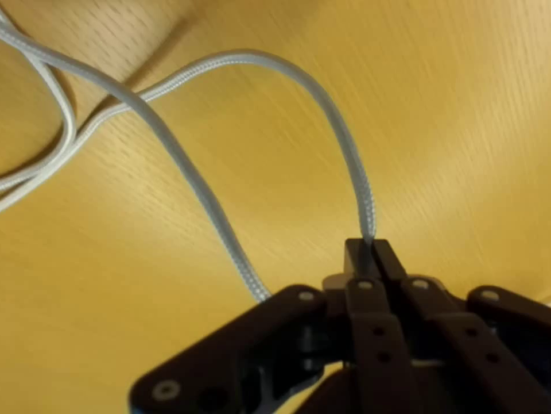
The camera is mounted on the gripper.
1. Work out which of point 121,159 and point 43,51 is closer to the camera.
Point 43,51, by the look of it.
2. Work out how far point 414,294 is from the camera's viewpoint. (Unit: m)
Looks like 0.122 metres.
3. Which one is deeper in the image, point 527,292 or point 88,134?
I think point 527,292.
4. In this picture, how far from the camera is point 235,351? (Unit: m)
Estimated at 0.097 metres.
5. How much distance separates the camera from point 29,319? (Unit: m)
The depth is 0.377 metres.
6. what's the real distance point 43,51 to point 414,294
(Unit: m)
Close to 0.214 metres.
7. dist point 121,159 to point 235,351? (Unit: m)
Around 0.222 metres, point to point.
